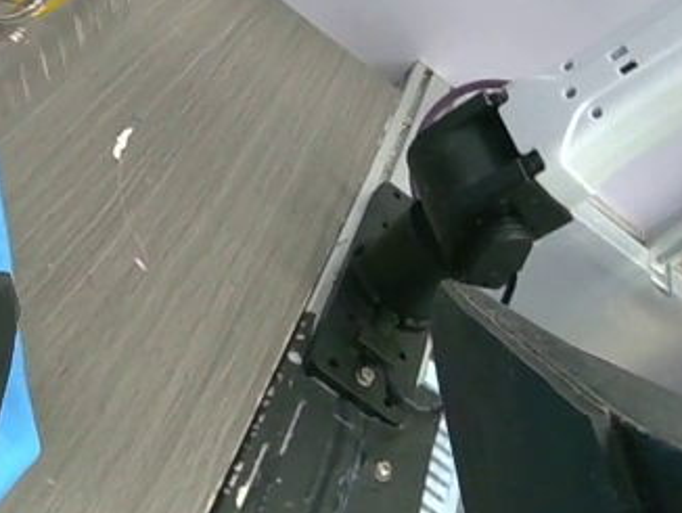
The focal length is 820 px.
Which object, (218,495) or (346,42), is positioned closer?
(218,495)

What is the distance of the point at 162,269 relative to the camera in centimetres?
46.3

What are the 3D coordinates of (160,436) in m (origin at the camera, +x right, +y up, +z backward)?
(-0.089, -0.088, -0.402)

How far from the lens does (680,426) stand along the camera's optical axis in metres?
0.09

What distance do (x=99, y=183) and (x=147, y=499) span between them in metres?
0.19

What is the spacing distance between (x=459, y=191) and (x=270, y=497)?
18.9cm

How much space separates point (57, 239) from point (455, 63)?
1.586 ft

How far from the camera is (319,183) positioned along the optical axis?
23.42 inches

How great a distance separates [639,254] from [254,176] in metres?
0.43

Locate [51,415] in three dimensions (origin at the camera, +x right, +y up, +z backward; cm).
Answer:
(-13.4, -7.4, -37.2)

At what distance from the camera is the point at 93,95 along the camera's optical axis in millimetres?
510

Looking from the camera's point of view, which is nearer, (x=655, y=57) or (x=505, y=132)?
(x=655, y=57)

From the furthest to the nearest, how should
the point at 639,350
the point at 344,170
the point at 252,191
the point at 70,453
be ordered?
the point at 639,350 → the point at 344,170 → the point at 252,191 → the point at 70,453

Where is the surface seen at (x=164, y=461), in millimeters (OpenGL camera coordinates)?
(-86, -99, -395)

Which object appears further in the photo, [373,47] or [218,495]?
[373,47]

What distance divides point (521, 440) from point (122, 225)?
1.265ft

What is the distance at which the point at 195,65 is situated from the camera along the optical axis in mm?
592

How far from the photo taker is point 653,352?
2.382ft

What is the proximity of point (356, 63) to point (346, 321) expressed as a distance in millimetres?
304

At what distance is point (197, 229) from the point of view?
19.54 inches

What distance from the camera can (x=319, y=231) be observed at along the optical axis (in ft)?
1.85

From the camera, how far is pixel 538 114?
0.45 meters

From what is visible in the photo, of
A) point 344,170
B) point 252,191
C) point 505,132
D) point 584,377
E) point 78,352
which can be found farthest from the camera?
point 344,170
